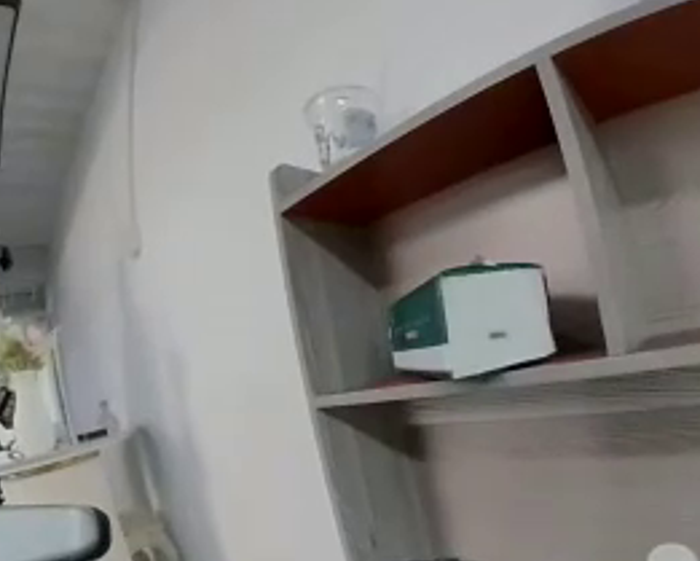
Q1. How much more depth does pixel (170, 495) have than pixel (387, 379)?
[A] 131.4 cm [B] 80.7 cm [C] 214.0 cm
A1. B

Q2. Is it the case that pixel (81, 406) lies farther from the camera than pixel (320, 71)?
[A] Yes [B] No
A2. A

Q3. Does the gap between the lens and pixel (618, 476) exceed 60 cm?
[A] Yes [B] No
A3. B

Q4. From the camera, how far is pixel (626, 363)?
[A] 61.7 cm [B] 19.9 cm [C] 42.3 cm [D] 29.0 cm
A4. B

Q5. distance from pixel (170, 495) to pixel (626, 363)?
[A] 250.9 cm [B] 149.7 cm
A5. B

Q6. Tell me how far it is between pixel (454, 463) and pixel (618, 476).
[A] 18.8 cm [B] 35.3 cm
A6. A

